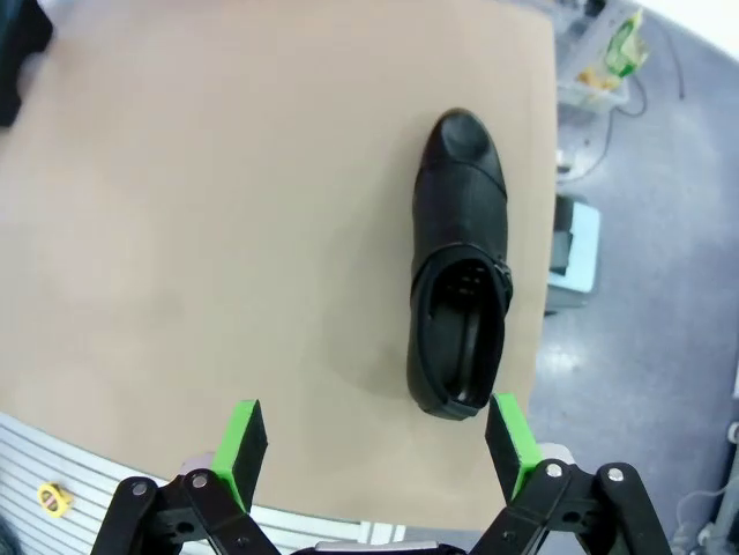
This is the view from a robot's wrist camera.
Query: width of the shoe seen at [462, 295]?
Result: Maybe 0.074 m.
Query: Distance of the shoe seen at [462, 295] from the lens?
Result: I'd estimate 0.321 m.
